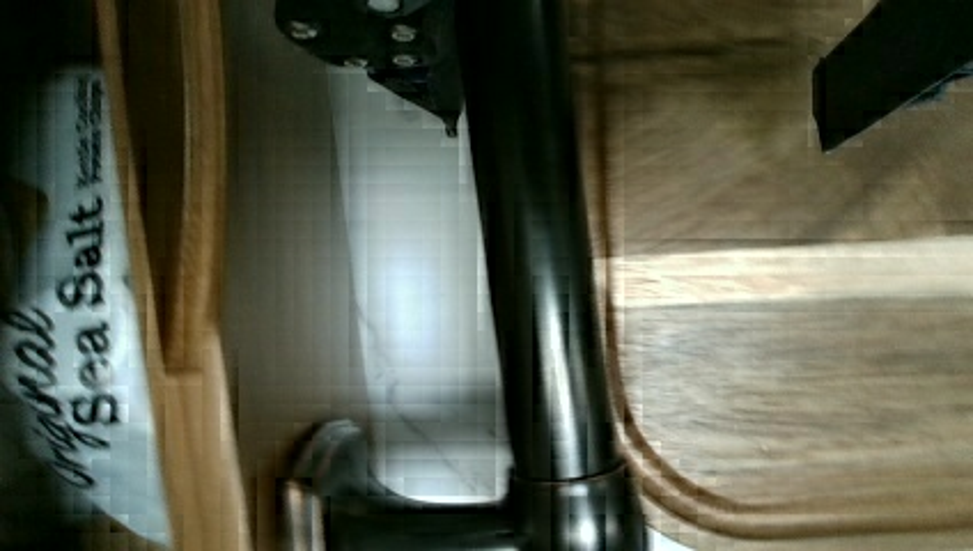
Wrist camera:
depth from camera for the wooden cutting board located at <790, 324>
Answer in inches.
7.8 in
